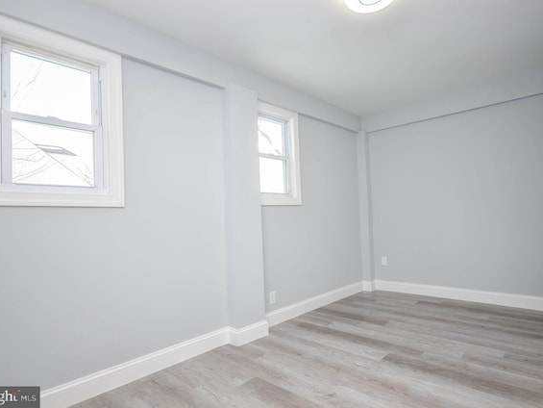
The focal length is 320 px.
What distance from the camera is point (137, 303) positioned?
2386 millimetres

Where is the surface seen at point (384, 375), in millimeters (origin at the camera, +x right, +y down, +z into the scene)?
(790, 1193, 2212)

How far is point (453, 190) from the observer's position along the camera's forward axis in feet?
13.2

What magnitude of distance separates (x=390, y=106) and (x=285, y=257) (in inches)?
102

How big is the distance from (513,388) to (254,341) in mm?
1945

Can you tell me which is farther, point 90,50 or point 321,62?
point 321,62

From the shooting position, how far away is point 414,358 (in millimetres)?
2440

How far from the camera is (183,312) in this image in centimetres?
265

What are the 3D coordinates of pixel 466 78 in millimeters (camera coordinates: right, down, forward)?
(2186, -1403, 3533)

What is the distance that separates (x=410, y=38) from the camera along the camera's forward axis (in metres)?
2.69

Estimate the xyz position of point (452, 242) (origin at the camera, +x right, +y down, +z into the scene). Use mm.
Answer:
(2323, 489, 4060)

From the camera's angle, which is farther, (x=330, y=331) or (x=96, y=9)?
(x=330, y=331)

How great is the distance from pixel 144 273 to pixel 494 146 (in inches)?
157

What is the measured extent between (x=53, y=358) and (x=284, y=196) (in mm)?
2501

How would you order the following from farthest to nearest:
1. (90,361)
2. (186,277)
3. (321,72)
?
(321,72), (186,277), (90,361)

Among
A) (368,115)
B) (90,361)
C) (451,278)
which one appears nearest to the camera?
(90,361)

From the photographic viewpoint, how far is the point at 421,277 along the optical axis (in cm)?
433

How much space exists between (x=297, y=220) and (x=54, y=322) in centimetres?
246

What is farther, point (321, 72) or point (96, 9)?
point (321, 72)

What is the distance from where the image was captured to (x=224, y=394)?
2085 millimetres

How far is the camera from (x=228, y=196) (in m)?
2.98

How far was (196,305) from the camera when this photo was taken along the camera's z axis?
8.99 ft

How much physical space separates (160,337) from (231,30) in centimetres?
245
